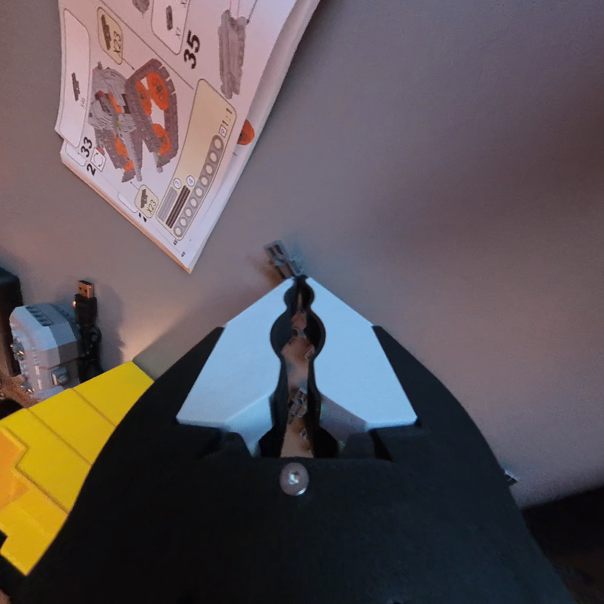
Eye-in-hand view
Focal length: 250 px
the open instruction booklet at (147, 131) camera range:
15.5 centimeters.
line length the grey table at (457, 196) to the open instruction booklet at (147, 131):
18.0 centimeters.
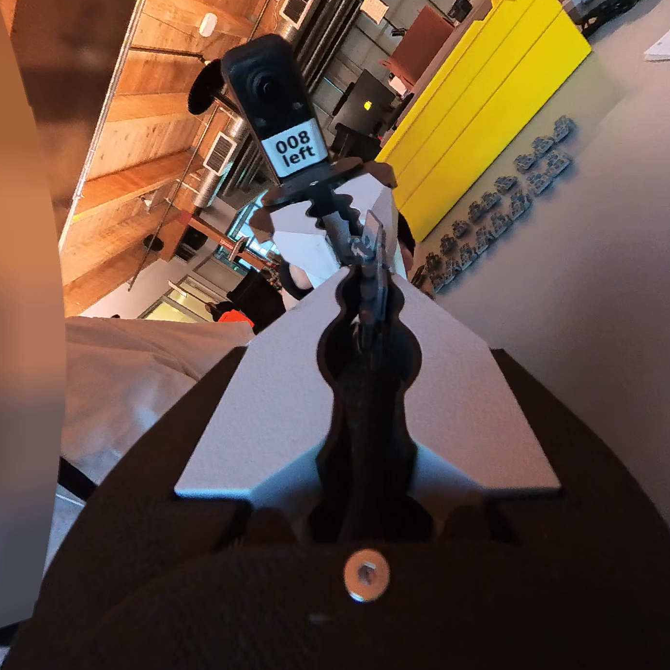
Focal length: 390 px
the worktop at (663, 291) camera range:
14.2 centimeters.
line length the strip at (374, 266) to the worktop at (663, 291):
11.8 centimeters.
